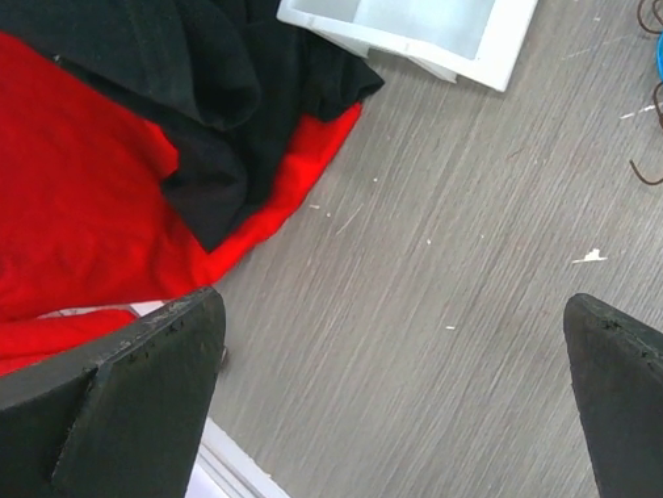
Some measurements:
Of point column 621, row 493 and point column 432, row 404, which is a longer way from the camera? Reply in plain English.
Point column 432, row 404 is more distant.

Depth order question: does point column 141, row 15 come after point column 449, row 126 going away from the camera? Reply YES or NO.
NO.

delta depth point column 334, row 262 vs point column 603, row 54? (Unit: cm) Reply in plain English.
Roughly 13.4 cm farther from the camera.

Can you measure point column 621, row 493 to point column 567, row 419? (Unit: cm) Reply in plain English.
Somewhere around 30.7 cm.

How far does point column 567, row 419 lie from the point of view of this shot? (Unit: cm) Reply in plain English.
Its depth is about 38.2 cm.

How far are point column 603, row 54 and point column 432, row 404 from each other? (Unit: cm) Reply in plain English.
Looks like 28.9 cm.

